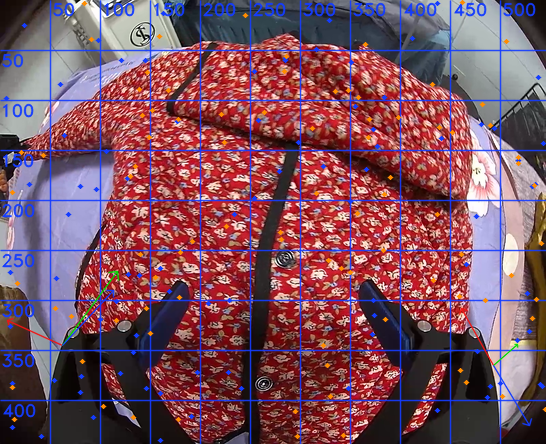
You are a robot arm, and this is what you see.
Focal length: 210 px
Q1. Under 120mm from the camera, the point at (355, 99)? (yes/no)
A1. No

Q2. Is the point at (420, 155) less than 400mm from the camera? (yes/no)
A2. Yes

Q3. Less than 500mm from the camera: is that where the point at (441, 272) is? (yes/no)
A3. Yes

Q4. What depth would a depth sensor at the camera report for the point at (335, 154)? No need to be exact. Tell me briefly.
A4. Roughly 287mm.

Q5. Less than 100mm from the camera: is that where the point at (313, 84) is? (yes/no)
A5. No

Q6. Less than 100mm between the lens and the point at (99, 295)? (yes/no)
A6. No

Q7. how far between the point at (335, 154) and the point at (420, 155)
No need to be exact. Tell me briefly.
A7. They're about 134mm apart.

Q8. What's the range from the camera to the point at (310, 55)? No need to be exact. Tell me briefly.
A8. Somewhere near 258mm.

